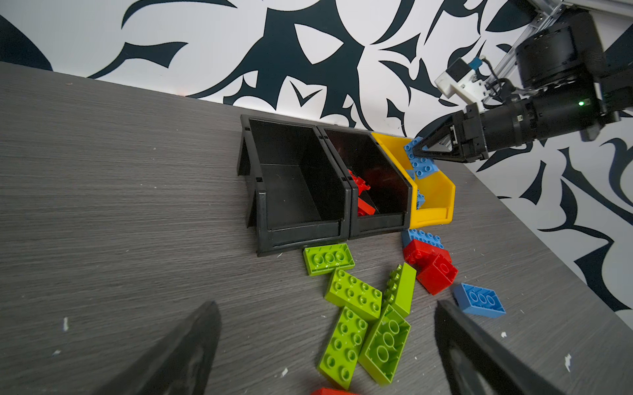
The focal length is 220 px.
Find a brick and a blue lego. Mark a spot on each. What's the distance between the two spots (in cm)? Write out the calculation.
Brick: pixel (352, 294), depth ≈ 26.0 cm
Blue lego: pixel (478, 301), depth ≈ 32.2 cm
Gap across the image ≈ 19.4 cm
Depth gap = 32.2 - 26.0 = 6.2 cm
Straight-line distance = √(gap across the image² + depth gap²) = √(19.4² + 6.2²) = 20.4 cm
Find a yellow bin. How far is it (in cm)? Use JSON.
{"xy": [436, 187], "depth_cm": 43.4}
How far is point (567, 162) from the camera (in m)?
0.57
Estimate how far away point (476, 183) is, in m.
0.69
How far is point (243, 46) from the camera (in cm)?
45.5
